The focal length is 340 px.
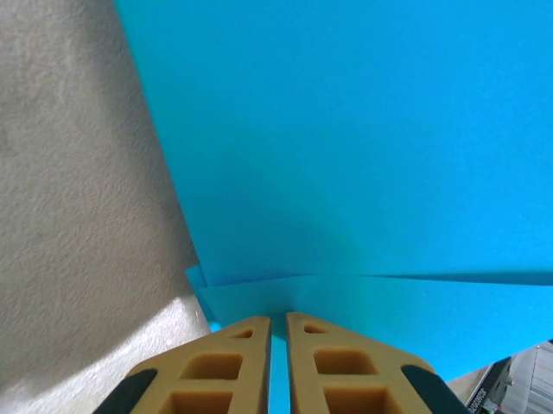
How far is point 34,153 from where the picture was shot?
7.2 cm

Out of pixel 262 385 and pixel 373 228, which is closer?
pixel 262 385

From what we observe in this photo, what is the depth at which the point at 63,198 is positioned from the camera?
0.08 metres

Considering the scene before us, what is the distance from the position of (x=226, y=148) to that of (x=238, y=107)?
0.01m

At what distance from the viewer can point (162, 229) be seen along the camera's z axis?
0.310 feet

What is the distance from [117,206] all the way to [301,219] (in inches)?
1.88

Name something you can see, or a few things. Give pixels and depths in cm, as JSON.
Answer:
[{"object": "paper", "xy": [346, 129], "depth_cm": 8.4}]

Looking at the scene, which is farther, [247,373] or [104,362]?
[104,362]

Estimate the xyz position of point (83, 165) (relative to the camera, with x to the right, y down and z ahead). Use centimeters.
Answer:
(-4.4, -0.9, 7.8)

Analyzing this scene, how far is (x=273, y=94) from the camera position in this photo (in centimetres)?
8.0

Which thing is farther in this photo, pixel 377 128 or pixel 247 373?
pixel 377 128

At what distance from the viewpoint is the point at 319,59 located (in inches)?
3.08

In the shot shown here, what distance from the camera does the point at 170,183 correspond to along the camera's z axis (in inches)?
3.67

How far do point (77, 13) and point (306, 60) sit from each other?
5.1cm

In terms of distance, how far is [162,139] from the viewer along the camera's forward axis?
0.08 meters

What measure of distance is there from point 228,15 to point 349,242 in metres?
0.07

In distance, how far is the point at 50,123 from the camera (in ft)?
0.24

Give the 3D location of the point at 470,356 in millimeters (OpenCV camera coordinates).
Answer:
(62, 47, 104)
